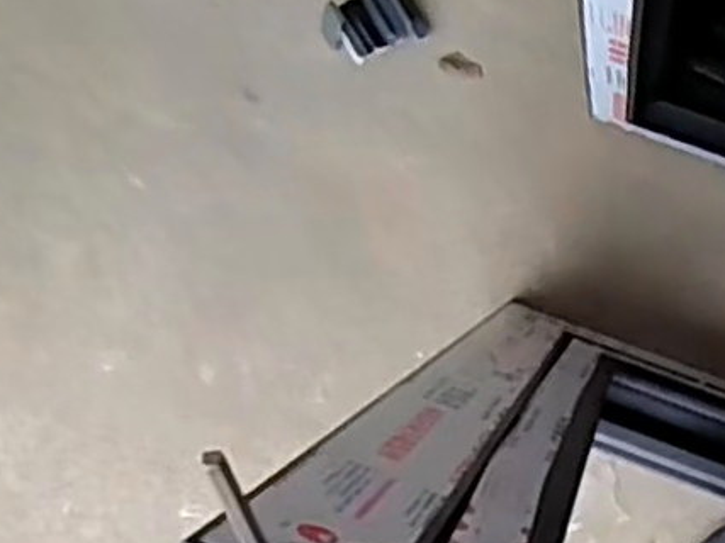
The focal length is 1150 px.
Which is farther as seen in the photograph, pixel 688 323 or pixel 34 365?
pixel 34 365

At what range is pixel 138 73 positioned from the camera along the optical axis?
103.1 cm

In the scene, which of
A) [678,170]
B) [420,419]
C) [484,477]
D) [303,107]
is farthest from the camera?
[303,107]

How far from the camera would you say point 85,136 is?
1041 millimetres

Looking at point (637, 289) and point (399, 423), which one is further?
point (637, 289)

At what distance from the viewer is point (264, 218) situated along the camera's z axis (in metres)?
1.018

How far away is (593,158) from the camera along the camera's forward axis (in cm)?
92.5

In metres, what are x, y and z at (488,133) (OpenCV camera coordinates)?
(0.105, -0.115, 0.954)

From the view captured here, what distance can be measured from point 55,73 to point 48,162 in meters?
0.077

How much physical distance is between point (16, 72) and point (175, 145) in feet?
0.525

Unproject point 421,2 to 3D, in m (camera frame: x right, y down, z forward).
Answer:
(0.050, -0.225, 0.959)

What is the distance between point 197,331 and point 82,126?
8.09 inches

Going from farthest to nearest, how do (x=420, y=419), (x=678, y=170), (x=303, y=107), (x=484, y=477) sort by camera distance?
(x=303, y=107)
(x=678, y=170)
(x=420, y=419)
(x=484, y=477)

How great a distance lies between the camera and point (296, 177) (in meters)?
1.006

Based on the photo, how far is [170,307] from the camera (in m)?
1.035

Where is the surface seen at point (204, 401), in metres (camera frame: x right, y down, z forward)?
(-0.135, 0.112, 1.034)

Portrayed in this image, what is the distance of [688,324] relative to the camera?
0.927 m

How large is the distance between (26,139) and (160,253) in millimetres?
154

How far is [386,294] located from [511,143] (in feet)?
0.552

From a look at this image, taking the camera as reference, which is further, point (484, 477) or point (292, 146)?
point (292, 146)

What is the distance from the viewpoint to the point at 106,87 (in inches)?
40.83

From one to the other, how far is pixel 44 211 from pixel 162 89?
0.478 feet

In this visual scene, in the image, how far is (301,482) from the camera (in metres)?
0.396
